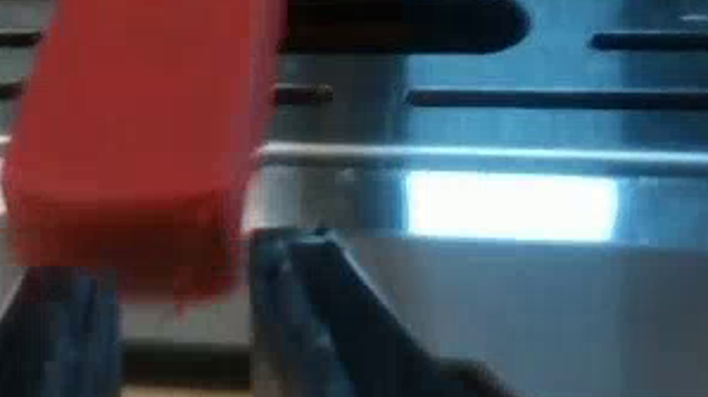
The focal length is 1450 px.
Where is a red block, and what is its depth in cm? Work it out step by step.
Pixel: (148, 93)
Edges: (43, 42), (271, 89)
Span in pixels = sqrt((271 - 43)**2 + (89 - 42)**2) = 233 px
Real span ~ 2.1 cm
Distance = focal length * real span / span in pixels = 1450 * 2.1 / 233 = 13.1 cm
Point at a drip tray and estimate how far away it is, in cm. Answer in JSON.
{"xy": [576, 60], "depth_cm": 26.3}
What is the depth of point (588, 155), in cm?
24.5
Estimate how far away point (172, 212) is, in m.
0.118
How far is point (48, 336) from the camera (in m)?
0.098
